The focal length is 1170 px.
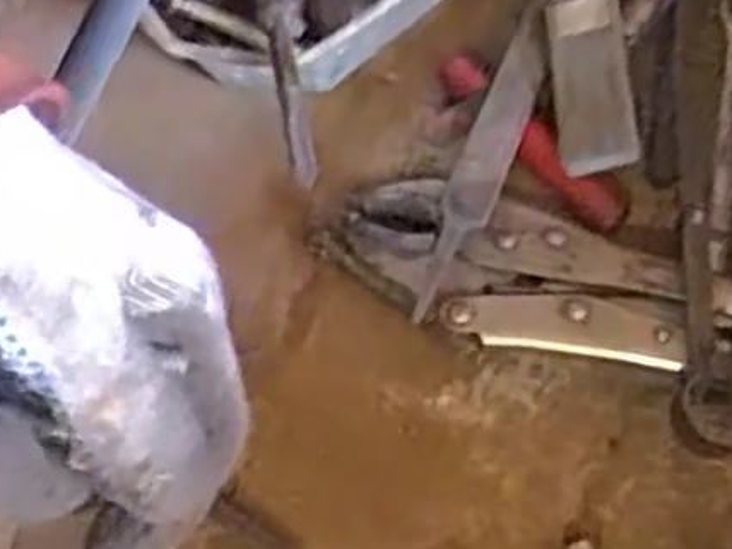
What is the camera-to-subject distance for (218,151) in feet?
1.582

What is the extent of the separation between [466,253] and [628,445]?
8.7 centimetres

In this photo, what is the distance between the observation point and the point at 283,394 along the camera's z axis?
42.1 centimetres

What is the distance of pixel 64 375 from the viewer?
306mm

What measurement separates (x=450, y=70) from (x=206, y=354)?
171 mm

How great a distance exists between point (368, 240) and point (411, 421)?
0.066m

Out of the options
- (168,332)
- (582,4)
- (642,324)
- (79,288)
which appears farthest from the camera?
(582,4)

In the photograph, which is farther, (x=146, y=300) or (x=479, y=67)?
(x=479, y=67)

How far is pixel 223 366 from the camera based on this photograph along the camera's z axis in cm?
34.0

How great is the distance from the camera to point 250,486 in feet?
1.348

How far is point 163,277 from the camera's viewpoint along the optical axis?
1.080ft

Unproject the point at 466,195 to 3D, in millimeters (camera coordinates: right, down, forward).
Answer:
(36, -28, 417)

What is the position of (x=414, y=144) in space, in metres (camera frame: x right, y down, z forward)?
(0.019, -0.049, 0.445)

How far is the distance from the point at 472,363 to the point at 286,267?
7.8 centimetres

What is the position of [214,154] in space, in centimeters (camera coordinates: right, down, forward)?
(-6.1, -4.9, 48.3)

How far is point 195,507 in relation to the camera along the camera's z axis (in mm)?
327

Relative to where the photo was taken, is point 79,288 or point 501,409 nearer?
point 79,288

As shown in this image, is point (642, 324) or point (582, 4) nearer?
point (642, 324)

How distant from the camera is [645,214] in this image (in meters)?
0.430

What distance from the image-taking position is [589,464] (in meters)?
0.398

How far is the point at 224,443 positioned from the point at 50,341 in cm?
6.2

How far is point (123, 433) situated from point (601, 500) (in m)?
0.169

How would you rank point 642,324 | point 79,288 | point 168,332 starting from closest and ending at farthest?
point 79,288 → point 168,332 → point 642,324
